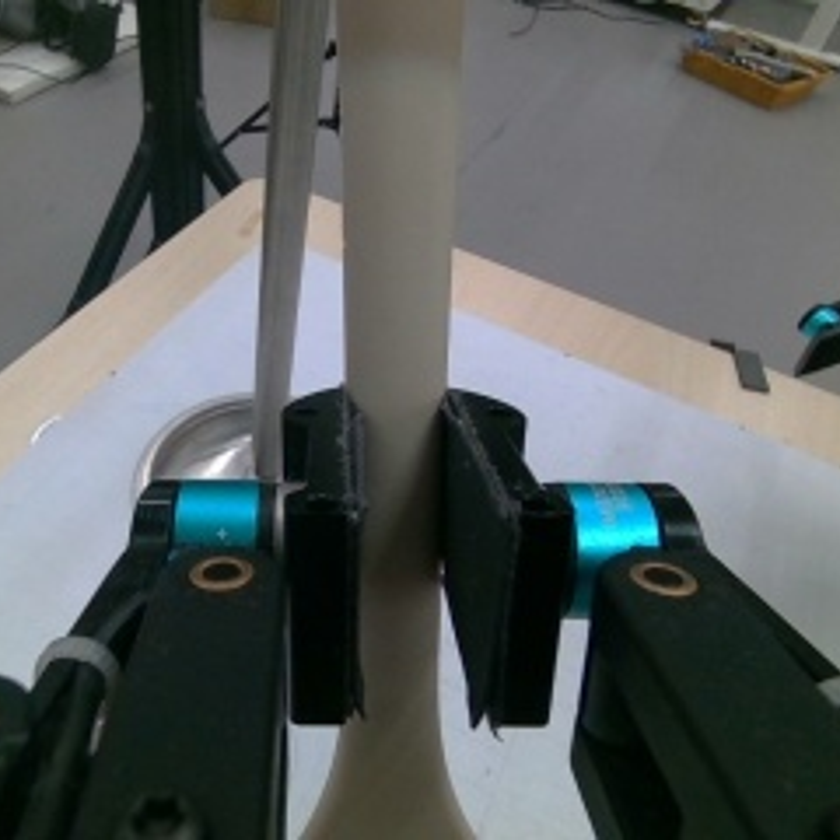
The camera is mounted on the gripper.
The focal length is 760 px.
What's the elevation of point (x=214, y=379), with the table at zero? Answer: roughly 0.000 m
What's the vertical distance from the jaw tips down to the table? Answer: roughly 0.272 m
